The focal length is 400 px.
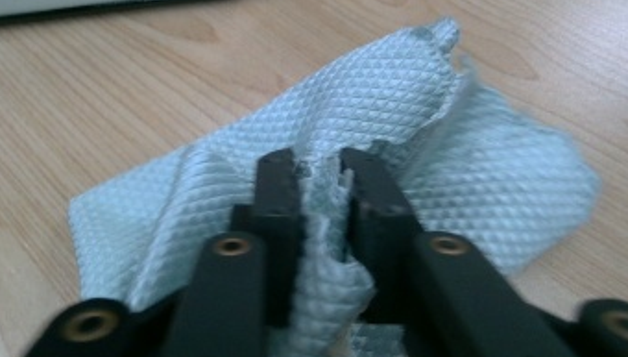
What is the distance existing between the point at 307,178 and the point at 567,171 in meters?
0.06

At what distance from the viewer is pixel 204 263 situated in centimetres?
6.5

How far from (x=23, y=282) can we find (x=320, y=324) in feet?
0.31

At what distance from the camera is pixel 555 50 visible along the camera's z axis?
0.14 metres

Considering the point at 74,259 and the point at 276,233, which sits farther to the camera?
the point at 74,259

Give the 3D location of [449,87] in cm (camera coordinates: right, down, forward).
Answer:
(3.3, -2.2, 9.9)

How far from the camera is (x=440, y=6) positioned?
14.8 cm

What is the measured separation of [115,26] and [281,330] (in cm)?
12.9

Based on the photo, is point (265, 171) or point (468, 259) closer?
point (468, 259)

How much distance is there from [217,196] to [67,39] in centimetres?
10.4

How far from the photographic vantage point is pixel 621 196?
124 mm

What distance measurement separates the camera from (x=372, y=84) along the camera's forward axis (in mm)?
99

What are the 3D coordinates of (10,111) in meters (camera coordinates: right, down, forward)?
(-0.107, -0.023, 0.132)

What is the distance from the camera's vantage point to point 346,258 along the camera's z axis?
84mm

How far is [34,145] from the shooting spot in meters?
0.13

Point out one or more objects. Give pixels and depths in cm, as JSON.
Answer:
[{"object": "pale blue cloth", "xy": [409, 154], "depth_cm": 9.9}]

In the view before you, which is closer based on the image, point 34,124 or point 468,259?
point 468,259

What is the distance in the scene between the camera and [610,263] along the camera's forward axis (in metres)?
0.12
